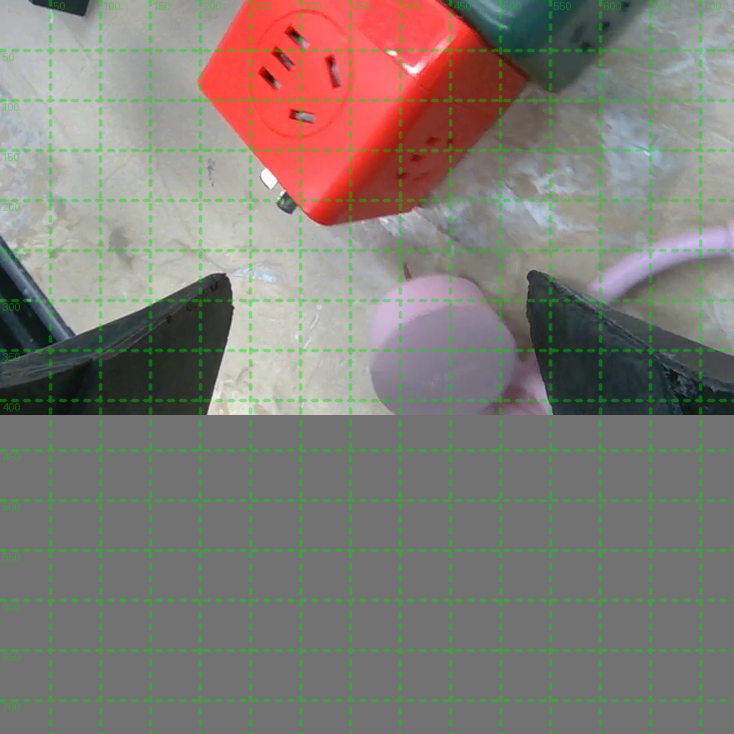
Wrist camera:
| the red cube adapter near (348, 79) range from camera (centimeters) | 11.7 |
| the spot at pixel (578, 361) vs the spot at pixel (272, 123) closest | spot at pixel (578, 361) |
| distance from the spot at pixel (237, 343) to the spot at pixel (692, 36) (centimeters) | 20.3 |
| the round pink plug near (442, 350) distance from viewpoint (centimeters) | 13.9 |
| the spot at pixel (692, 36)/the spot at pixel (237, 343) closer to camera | spot at pixel (692, 36) |
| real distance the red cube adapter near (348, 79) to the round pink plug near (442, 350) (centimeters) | 7.7 |
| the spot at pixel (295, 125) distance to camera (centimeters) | 12.6 |
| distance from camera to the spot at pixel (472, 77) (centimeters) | 11.9 |
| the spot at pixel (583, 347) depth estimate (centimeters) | 10.6 |
